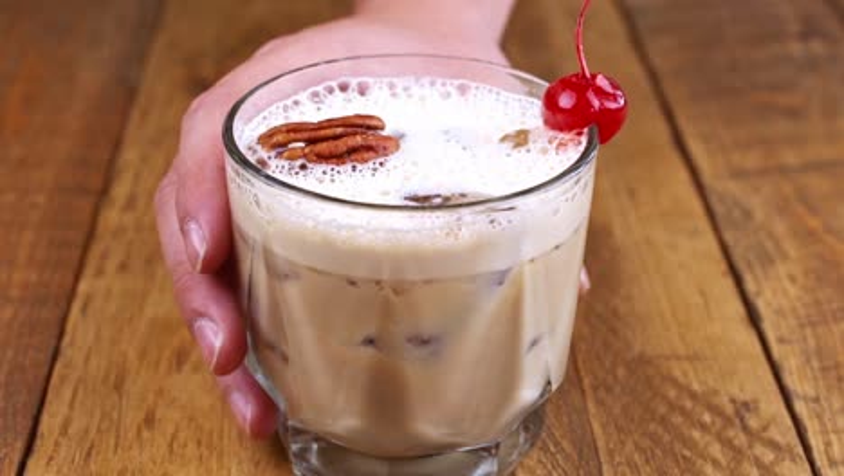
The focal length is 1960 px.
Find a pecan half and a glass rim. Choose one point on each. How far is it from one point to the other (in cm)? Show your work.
Pecan half: at (332, 139), depth ~ 45.0 cm
Glass rim: at (338, 201), depth ~ 41.6 cm
Gap in the image plane ~ 1.5 cm
Depth gap = 45.0 - 41.6 = 3.4 cm
Distance = sqrt(gap in the image plane**2 + depth gap**2) = sqrt(1.5**2 + 3.4**2) = 3.7 cm
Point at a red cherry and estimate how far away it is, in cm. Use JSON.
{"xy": [585, 105], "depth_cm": 45.0}
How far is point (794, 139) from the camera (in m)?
0.621
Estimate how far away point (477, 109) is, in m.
0.478
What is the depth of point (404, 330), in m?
0.433
